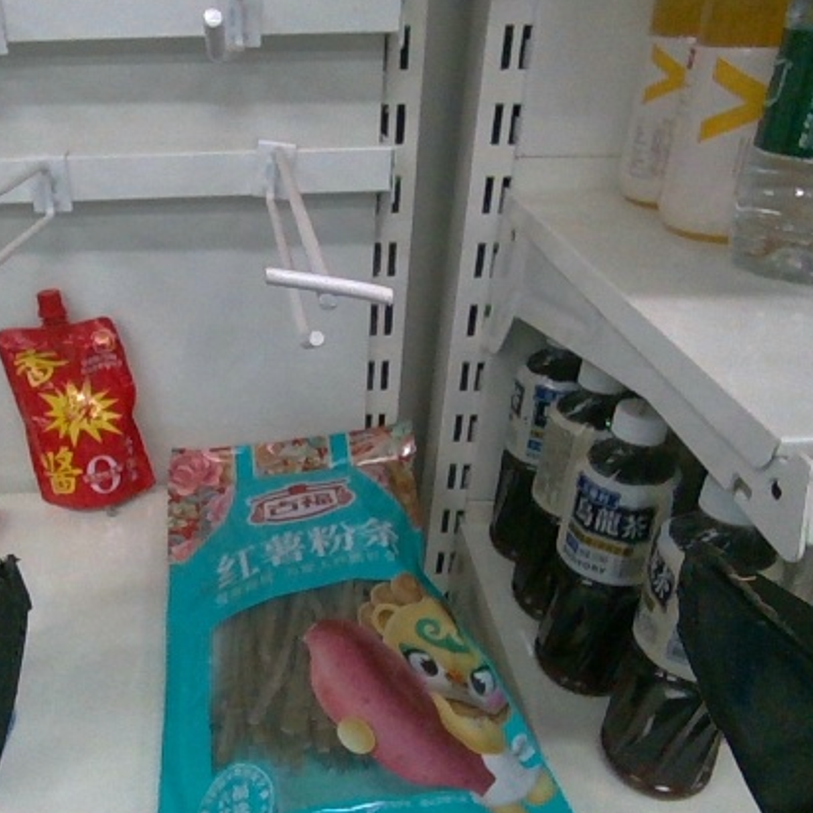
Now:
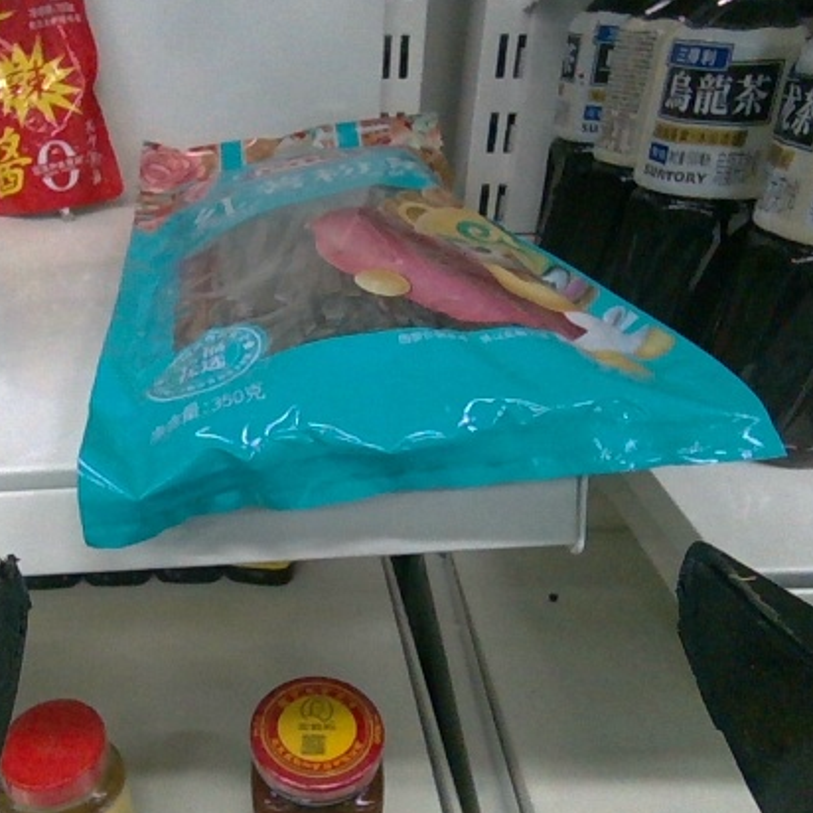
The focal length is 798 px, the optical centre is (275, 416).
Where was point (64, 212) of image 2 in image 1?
[108, 507]
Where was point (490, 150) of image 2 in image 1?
[456, 440]
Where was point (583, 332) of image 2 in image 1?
[492, 780]
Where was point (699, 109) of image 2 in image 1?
[598, 528]
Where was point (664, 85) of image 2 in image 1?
[574, 497]
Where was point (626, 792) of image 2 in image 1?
out of view
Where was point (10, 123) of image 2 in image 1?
[65, 443]
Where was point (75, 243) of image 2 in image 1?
[121, 549]
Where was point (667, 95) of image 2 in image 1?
[577, 507]
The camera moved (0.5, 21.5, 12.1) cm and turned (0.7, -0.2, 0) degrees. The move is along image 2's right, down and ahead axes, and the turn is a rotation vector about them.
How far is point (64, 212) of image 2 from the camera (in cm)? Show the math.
Match in image 1: (108, 507)
Lens distortion: small
Corrected for the turn = (108, 507) rotated by (-0.7, 0.2, 0) degrees = (111, 517)
Parallax in y = 517 - 212 = 305 px
Pixels from centre = 517 - 416 = 101 px
Depth = (focal length * move down - pixels from centre * move ahead) / parallax = (798 * 21.5 - 101 * 12.1) / 305 = (17157 - 1222.1) / 305 = 15934.9 / 305 = 52.2 cm
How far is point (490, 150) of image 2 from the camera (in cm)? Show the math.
Match in image 1: (456, 440)
Lens distortion: small
Corrected for the turn = (456, 440) rotated by (-0.7, 0.2, 0) degrees = (459, 450)
Parallax in y = 450 - 150 = 300 px
Pixels from centre = 450 - 416 = 34 px
Depth = (focal length * move down - pixels from centre * move ahead) / parallax = (798 * 21.5 - 34 * 12.1) / 300 = (17157 - 411.4) / 300 = 16745.6 / 300 = 55.8 cm
